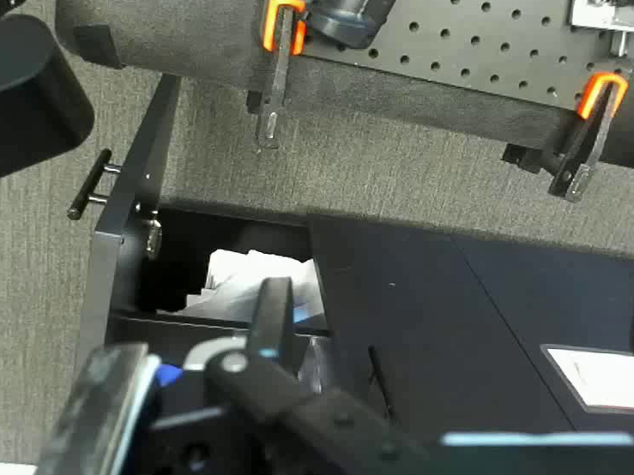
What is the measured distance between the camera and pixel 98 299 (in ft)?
1.64

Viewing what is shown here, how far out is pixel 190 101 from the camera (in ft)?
4.24

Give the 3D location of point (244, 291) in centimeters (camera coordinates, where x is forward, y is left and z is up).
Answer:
(135.6, 15.4, -11.6)

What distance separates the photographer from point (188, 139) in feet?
4.36

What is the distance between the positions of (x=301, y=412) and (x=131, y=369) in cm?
3.5

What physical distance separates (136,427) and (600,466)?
0.231 feet

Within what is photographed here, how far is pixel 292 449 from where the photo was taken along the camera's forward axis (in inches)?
3.64

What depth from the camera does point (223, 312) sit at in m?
1.32

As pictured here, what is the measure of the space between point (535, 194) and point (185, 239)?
821 millimetres

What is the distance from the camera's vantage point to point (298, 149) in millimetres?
1358

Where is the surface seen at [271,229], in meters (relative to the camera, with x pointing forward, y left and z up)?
(1.410, 0.100, 0.018)

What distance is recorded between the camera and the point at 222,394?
4.29 inches

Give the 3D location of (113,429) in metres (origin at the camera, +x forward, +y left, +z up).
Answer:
(0.097, 0.031, -0.029)

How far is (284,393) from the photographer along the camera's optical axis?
0.10m

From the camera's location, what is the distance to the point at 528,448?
0.09 meters
